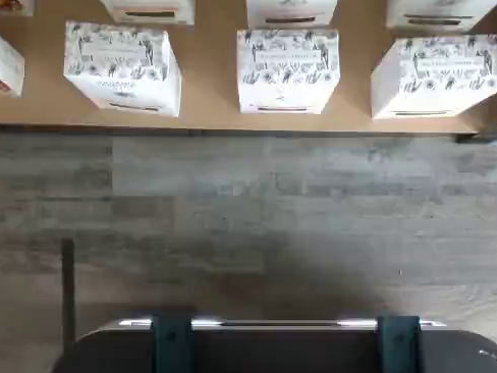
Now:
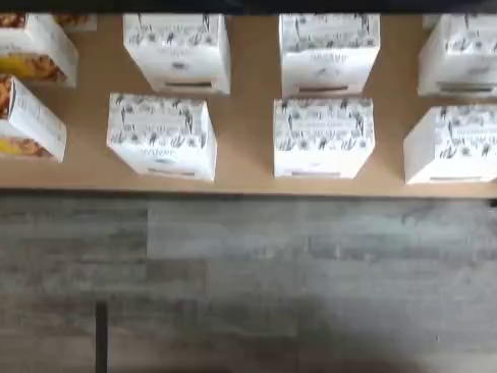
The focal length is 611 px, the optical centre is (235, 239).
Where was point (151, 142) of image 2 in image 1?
[110, 73]
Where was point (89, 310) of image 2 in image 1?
[54, 247]
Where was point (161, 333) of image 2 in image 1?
[128, 270]
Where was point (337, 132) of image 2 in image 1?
[302, 65]
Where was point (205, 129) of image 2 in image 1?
[166, 61]
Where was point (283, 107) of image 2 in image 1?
[247, 37]
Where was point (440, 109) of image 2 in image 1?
[405, 41]
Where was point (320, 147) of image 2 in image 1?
[284, 80]
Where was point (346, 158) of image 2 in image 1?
[311, 91]
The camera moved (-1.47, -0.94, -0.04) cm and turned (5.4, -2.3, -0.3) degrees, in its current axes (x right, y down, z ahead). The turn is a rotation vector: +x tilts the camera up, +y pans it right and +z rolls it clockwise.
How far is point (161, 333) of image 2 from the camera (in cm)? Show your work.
Match in image 1: (128, 270)
Lens distortion: small
Without the rotation = (128, 270) rotated by (-5.4, 2.3, 0.3) degrees = (152, 327)
Shift in x = 152 - 161 = -9 px, too small to triangulate
Depth ≈ 99.5 cm
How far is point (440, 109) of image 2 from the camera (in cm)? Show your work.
Match in image 1: (405, 41)
Lens distortion: small
Without the rotation = (405, 41) rotated by (-5.4, 2.3, 0.3) degrees = (428, 102)
Shift in x = 428 - 440 = -12 px
Pixels from centre = 428 - 235 = 193 px
Depth = (focal length * move right - pixels from centre * move ahead) / shift = (611 * (-1.47) - 193 * (-0.04)) / (-12) = (-898.17 - (-7.72)) / (-12) = -890.45 / (-12) = 74.2 cm
